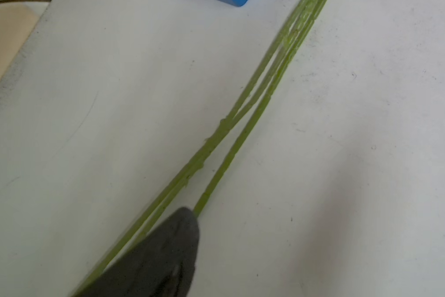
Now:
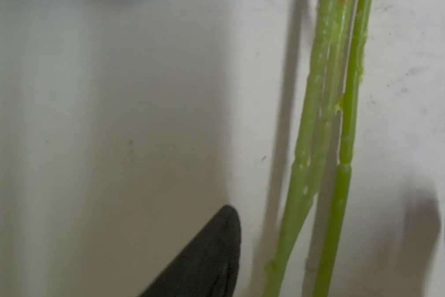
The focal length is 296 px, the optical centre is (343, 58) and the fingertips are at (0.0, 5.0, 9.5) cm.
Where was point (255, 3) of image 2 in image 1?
[267, 25]
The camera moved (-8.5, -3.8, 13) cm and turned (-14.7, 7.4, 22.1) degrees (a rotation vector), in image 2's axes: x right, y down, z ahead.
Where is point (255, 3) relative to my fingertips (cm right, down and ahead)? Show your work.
Match in image 1: (267, 25)
Lens distortion: small
With the camera's turn undone = (267, 25) rotated by (14.7, -7.4, -22.1) degrees = (197, -14)
Parallax in x = 197 - 255 = -58 px
Pixels from centre = 197 - 343 = -146 px
Depth = (focal length · move right - pixels from centre · move ahead) / parallax = (296 · (-8.5) - (-146) · 13) / (-58) = (-2516 - (-1898)) / (-58) = -618 / (-58) = 10.7 cm
Right of the camera = (x - centre x) · depth / focal length = (255 - 343) · 10.7 / 296 = -3.2 cm
Down from the camera = (y - centre y) · depth / focal length = (3 - 58) · 10.7 / 296 = -2.0 cm
Offset = (right, down, depth) - fingertips = (-3.2, -2.0, 10.7) - (0.0, 5.0, 9.5) = (-3.2, -7.0, 1.2) cm
Between the fingers? no
